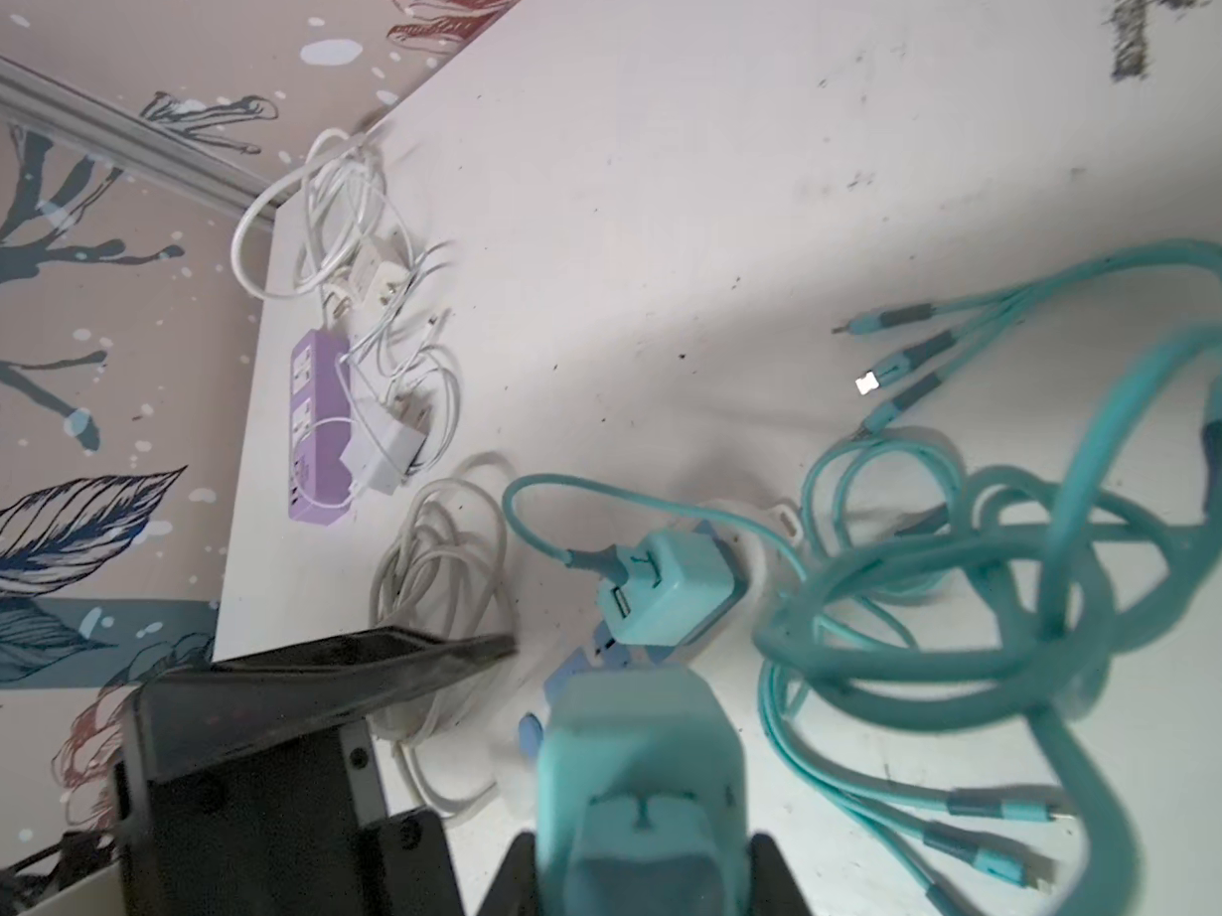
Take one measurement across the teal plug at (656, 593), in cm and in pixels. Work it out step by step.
Actual span ~ 5.4 cm
Edges: (605, 619), (731, 556)
Span in pixels = sqrt((731 - 605)**2 + (619 - 556)**2) = 141 px
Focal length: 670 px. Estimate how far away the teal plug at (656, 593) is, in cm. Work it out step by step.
Depth = focal length * actual span / span in pixels = 670 * 5.4 / 141 = 25.7 cm
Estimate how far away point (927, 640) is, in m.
0.249
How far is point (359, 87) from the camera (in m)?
0.665
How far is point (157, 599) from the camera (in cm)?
73.7
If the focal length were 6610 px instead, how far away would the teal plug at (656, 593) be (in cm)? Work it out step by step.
Depth = focal length * actual span / span in pixels = 6610 * 5.4 / 141 = 253.1 cm
